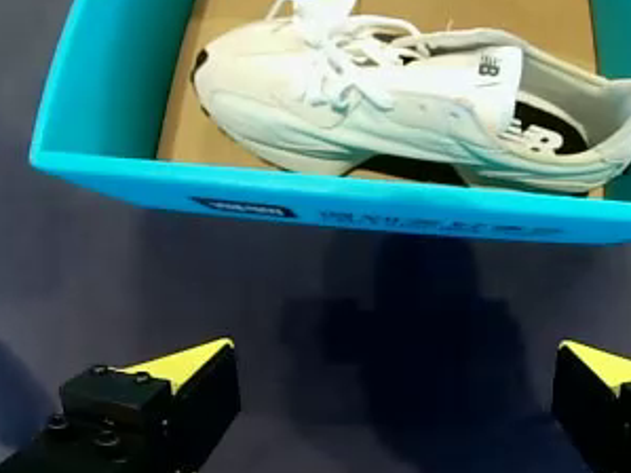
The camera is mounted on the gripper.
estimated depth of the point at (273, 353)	315 mm.
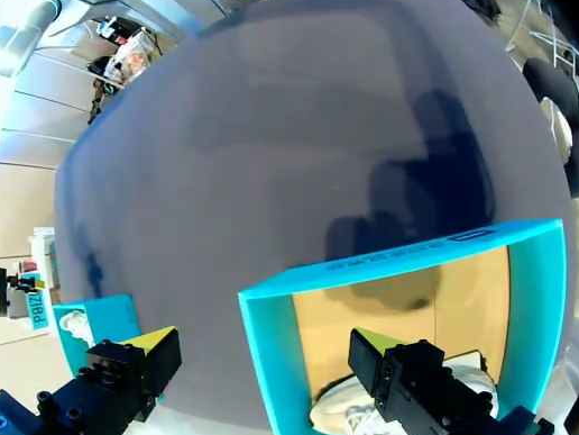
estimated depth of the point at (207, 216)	404 mm.
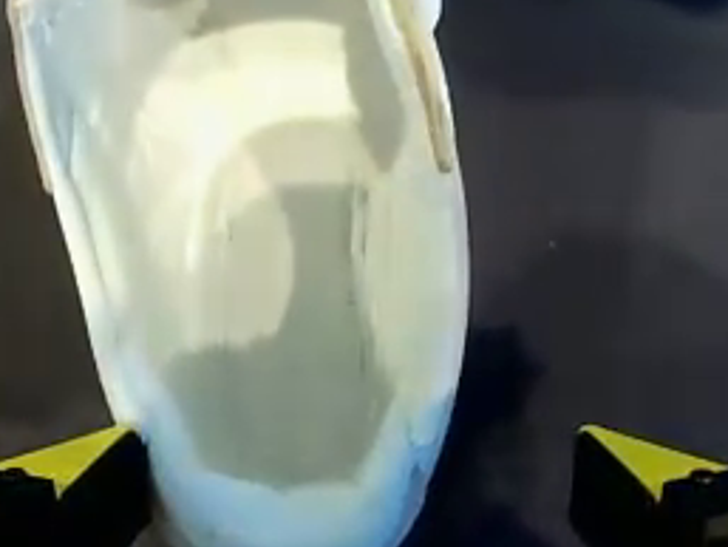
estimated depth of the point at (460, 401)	209 mm.
